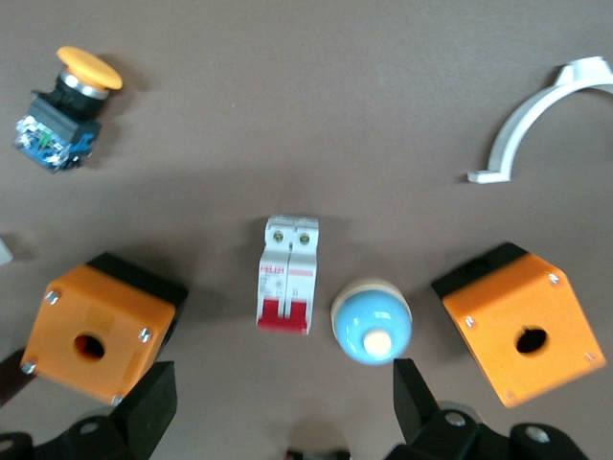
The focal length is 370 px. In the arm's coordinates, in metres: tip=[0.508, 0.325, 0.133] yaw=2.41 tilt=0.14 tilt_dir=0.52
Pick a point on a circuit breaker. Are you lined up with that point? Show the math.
Circuit breaker: pixel (289, 273)
Going straight down, the gripper lands at: (295, 297)
Error right in the image ~ -0.004 m
Error up in the image ~ 0.015 m
Image right, in the arm's axes = (cos(yaw), sin(yaw)) = (cos(2.41), sin(2.41)) = (-0.744, 0.668)
Image up, in the arm's axes = (-sin(yaw), cos(yaw)) = (-0.668, -0.744)
Move = error right * image right + error up * image up = -0.004 * (-0.744, 0.668) + 0.015 * (-0.668, -0.744) = (-0.007, -0.014) m
New position = tip + move = (0.508, 0.325) + (-0.007, -0.014) = (0.501, 0.311) m
Distance to move = sqrt((-0.007)**2 + (-0.014)**2) = 0.016 m
Lined up (within 0.02 m)? 0.016 < 0.02, so yes
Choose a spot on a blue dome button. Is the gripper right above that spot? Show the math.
Blue dome button: pixel (373, 321)
Going straight down, the gripper lands at: (295, 297)
Error right in the image ~ 0.054 m
Error up in the image ~ -0.031 m
Image right, in the arm's axes = (cos(yaw), sin(yaw)) = (cos(2.41), sin(2.41)) = (-0.744, 0.668)
Image up, in the arm's axes = (-sin(yaw), cos(yaw)) = (-0.668, -0.744)
Move = error right * image right + error up * image up = 0.054 * (-0.744, 0.668) + (-0.031) * (-0.668, -0.744) = (-0.019, 0.059) m
New position = tip + move = (0.508, 0.325) + (-0.019, 0.059) = (0.489, 0.384) m
Distance to move = sqrt((-0.019)**2 + 0.059**2) = 0.062 m
Lined up (within 0.02 m)? 0.062 >= 0.02, so no
